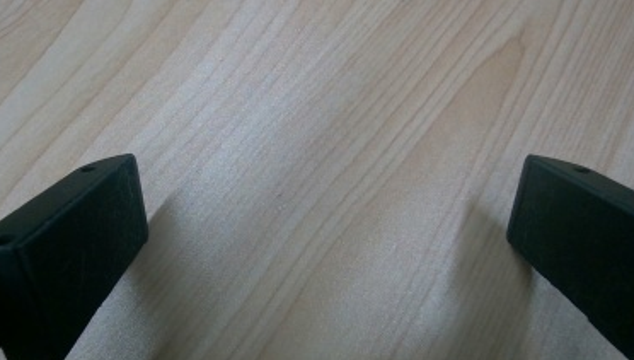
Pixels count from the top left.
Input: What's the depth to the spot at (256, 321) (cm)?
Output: 8.8 centimeters
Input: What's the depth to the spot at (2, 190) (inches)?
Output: 3.8 inches
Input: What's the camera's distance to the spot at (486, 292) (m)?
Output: 0.093 meters
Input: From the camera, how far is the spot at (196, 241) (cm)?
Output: 9.4 centimeters
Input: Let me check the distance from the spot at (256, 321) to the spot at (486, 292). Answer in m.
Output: 0.057 meters
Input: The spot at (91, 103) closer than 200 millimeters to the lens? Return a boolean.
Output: True
